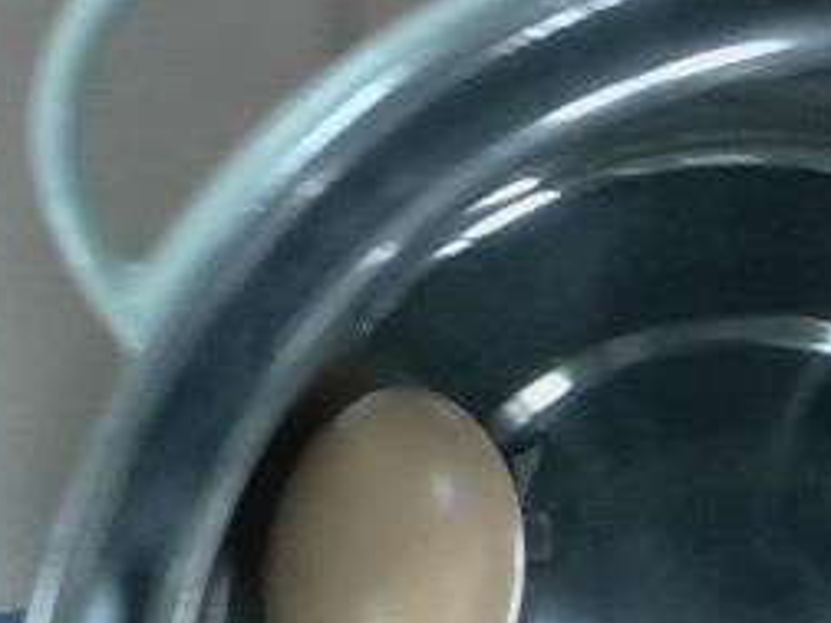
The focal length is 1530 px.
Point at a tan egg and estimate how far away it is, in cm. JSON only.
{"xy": [397, 538], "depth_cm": 24.3}
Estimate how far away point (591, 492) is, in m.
0.281
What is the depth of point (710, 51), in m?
0.195
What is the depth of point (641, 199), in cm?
26.7
